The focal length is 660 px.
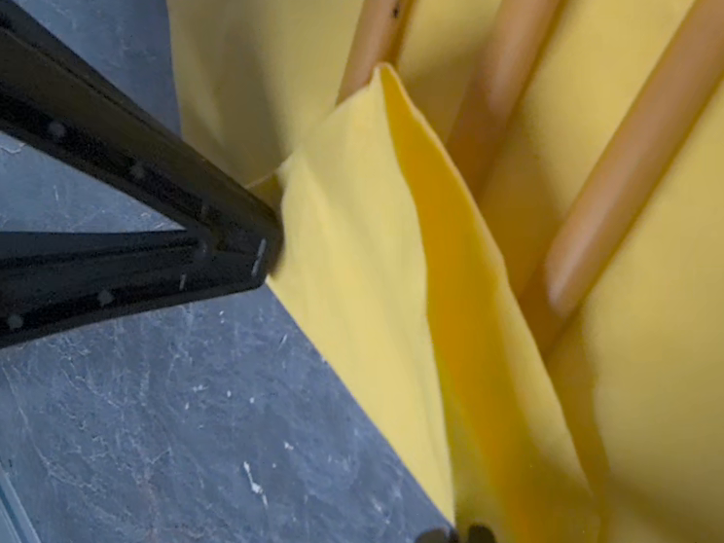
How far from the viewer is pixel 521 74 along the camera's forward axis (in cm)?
9.8

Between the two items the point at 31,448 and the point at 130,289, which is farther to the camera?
the point at 31,448

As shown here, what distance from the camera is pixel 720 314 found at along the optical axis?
0.08 meters

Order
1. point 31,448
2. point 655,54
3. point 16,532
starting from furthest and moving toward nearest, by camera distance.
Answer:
point 16,532, point 31,448, point 655,54

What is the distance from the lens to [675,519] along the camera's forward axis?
0.304 ft

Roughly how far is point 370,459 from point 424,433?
0.074 ft

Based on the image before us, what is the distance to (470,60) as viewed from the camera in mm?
106

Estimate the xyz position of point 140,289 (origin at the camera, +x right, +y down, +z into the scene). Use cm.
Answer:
(-4.4, 0.3, 14.3)

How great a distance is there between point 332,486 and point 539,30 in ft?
0.34

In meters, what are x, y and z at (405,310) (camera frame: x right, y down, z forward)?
(0.008, 0.006, 0.114)

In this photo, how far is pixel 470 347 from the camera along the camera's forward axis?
0.328ft

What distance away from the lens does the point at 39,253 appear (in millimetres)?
148

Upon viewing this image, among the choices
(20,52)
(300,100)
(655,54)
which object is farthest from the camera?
(300,100)

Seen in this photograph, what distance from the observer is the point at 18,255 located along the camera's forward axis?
0.487 ft

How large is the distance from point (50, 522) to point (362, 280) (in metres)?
0.20

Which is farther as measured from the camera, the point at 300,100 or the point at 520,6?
the point at 300,100

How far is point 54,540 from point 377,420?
18.9 centimetres

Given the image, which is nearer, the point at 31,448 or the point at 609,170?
the point at 609,170

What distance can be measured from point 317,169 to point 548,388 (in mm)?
60

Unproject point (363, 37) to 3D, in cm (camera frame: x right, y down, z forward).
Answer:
(0.1, -4.1, 12.0)

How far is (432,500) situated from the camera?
130mm

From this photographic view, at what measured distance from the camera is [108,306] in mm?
141
